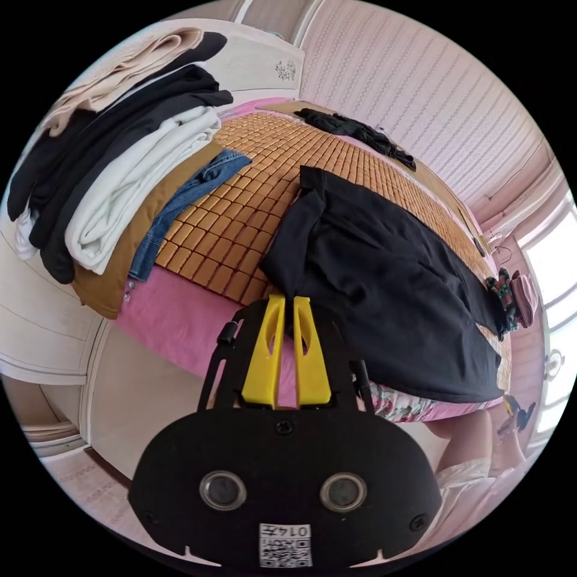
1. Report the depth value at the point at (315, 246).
24.8 centimetres
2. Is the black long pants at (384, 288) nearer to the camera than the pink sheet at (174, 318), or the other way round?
the pink sheet
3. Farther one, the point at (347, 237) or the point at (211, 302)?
the point at (347, 237)
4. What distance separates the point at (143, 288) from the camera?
18.3 centimetres
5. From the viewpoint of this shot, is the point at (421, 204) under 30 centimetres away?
no
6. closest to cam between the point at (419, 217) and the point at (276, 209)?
the point at (276, 209)
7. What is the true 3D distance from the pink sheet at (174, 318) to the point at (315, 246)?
22.3 centimetres
